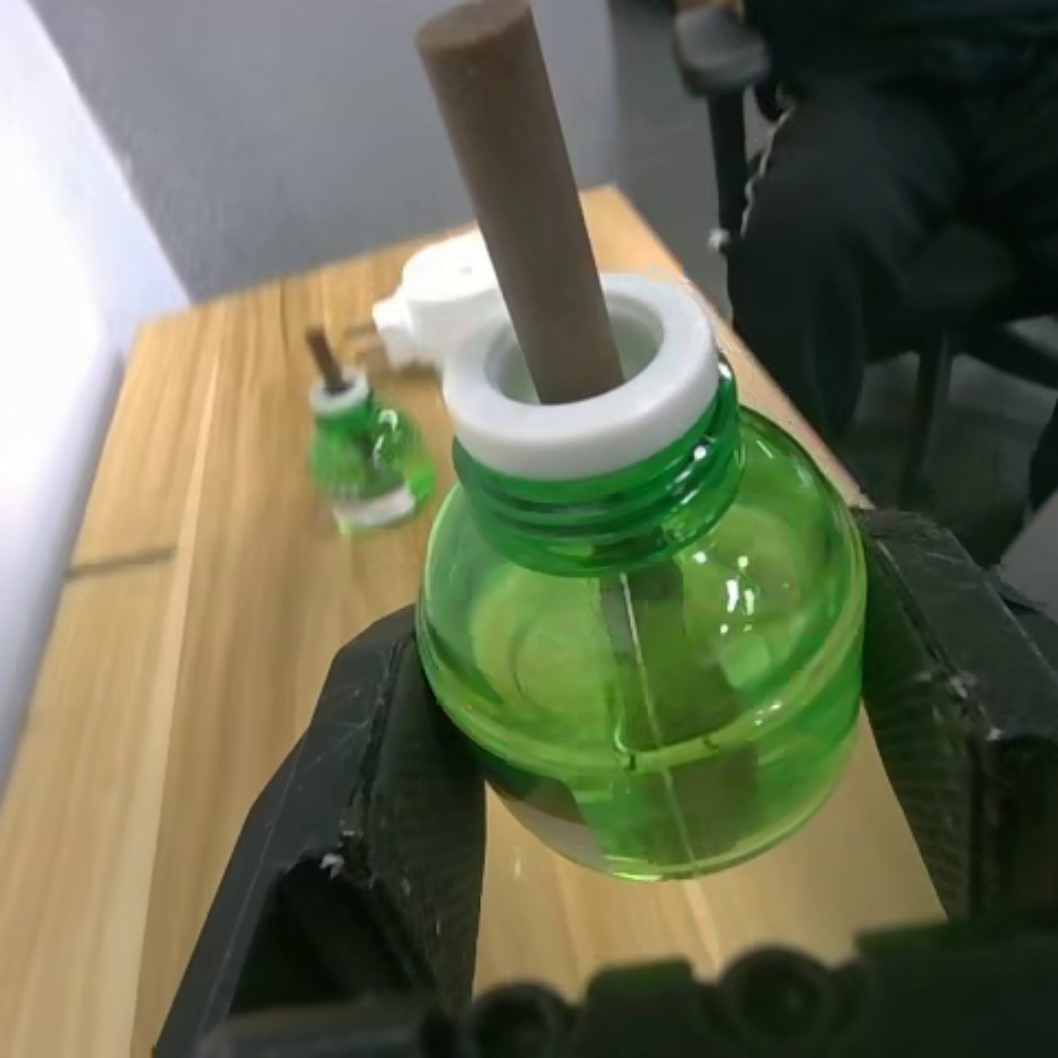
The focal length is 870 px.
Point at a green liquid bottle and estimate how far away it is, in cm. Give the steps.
Position in the image: (373, 472)
Endpoints: (333, 391), (398, 521)
Apparent size = sqrt((398 - 333)^2 + (521 - 391)^2) = 145 px
Real size: about 5.2 cm
Depth = focal length * real size / apparent size = 870 * 5.2 / 145 = 31.2 cm
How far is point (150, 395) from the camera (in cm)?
42.4
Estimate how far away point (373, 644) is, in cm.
8.3
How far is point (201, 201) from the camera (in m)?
0.691
